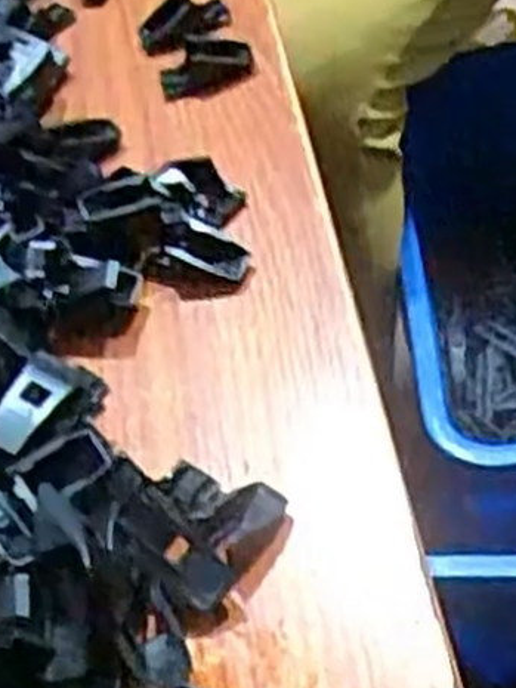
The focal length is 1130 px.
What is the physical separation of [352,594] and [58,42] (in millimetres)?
325

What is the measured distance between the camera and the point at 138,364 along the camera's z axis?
0.407 meters

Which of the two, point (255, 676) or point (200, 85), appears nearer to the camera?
point (255, 676)

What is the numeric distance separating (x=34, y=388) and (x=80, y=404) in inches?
0.65

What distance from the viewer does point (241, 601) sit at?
13.24 inches

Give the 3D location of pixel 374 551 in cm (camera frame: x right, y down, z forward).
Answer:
(3.5, 6.2, 33.4)

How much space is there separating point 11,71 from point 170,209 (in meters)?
0.117

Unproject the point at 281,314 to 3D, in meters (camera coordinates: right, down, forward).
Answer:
(0.009, -0.010, 0.409)

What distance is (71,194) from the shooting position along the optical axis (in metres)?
0.450

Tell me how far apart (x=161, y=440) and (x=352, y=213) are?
40.1 centimetres

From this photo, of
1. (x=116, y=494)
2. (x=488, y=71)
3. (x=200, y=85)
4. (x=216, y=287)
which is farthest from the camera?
(x=488, y=71)

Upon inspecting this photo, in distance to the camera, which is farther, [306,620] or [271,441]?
[271,441]

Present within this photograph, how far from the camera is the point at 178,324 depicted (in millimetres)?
416

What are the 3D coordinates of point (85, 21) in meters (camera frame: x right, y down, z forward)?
(-0.080, -0.149, 0.549)

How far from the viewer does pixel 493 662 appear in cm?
68.0

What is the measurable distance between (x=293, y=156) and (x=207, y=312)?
0.084 metres

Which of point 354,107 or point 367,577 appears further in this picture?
point 354,107

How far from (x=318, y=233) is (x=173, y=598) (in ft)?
0.535

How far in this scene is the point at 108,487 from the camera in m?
0.353

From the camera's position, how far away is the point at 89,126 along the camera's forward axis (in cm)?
48.2

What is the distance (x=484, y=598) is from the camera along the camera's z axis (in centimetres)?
64.8

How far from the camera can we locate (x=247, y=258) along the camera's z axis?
1.399ft

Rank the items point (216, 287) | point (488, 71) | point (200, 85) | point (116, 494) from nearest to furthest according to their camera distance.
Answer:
point (116, 494)
point (216, 287)
point (200, 85)
point (488, 71)
